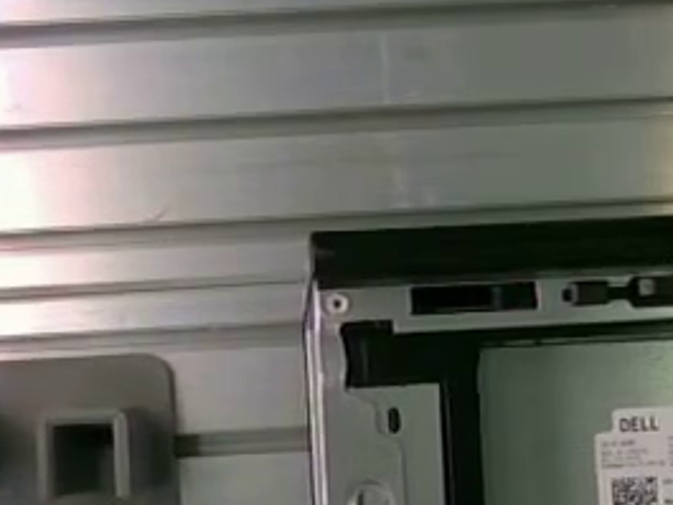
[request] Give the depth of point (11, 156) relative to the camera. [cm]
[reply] 38.4 centimetres
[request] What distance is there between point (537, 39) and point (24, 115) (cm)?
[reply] 19.8 centimetres
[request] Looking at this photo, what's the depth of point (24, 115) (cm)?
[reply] 38.7 centimetres
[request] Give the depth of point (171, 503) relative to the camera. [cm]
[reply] 36.3 centimetres
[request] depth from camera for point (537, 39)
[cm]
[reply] 39.9 centimetres
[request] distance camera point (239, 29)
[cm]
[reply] 39.5 centimetres
